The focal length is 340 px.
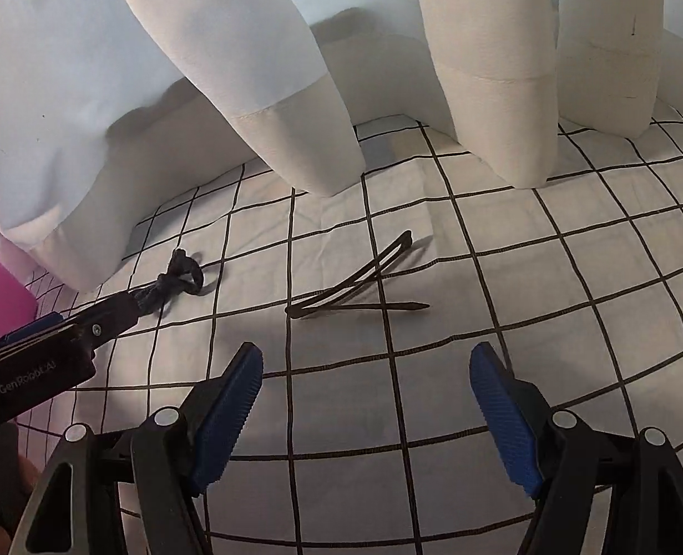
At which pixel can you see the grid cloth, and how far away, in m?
[531,334], 0.121 m

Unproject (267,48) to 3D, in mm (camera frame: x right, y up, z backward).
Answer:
(-37, 106, -131)

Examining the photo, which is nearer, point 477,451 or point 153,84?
point 477,451

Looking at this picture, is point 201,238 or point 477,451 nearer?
point 477,451

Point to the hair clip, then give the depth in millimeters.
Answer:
(297, 311), 163 millimeters

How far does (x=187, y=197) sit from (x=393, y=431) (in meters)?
0.240

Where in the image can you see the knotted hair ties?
(173,281)

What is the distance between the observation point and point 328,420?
130 mm

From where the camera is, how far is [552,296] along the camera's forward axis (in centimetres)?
12.6

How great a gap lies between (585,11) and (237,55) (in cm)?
18.5

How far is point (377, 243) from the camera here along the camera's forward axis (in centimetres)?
16.9

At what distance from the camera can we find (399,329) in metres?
0.141

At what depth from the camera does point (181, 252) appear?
0.211 m

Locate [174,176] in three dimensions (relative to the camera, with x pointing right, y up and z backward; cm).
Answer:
(-14.3, 8.3, -25.7)

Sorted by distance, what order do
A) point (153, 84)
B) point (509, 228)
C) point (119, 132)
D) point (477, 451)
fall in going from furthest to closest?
point (119, 132), point (153, 84), point (509, 228), point (477, 451)

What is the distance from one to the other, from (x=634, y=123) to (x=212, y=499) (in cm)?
31.9

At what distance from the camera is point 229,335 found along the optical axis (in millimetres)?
169

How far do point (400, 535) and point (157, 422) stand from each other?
0.091 metres

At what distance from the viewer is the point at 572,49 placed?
0.435 feet

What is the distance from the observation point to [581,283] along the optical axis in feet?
0.404
